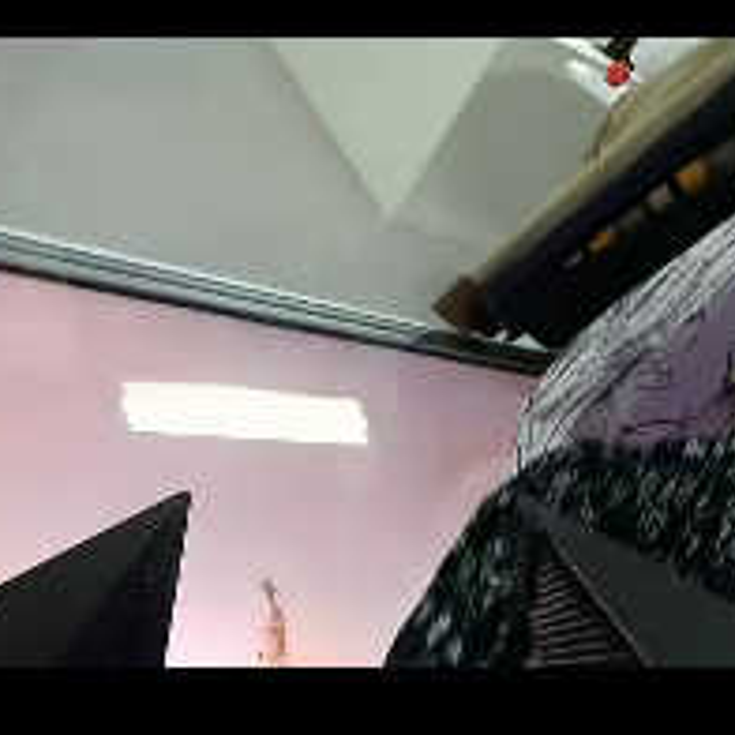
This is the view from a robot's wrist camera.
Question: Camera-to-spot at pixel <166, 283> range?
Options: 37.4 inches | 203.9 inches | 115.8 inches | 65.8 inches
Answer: 37.4 inches

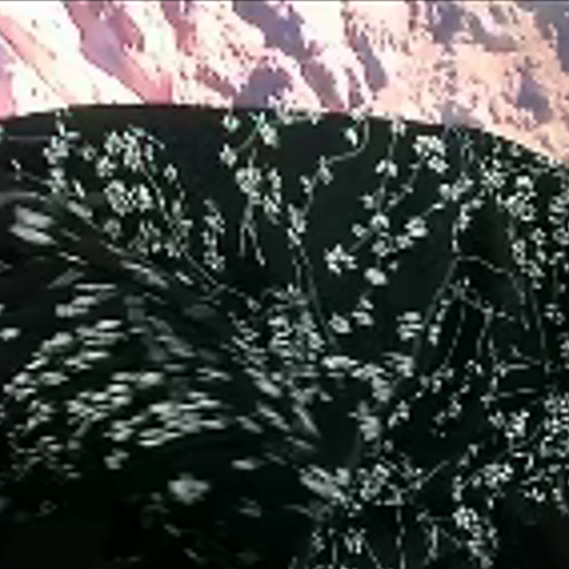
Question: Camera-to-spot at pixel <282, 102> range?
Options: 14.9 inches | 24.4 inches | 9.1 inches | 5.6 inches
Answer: 14.9 inches

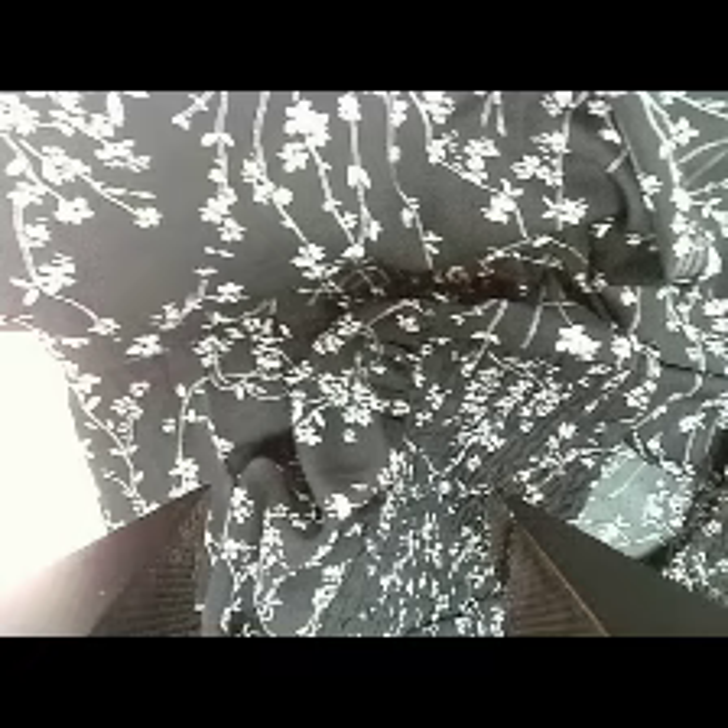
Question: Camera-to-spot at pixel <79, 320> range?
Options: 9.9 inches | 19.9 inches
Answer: 9.9 inches

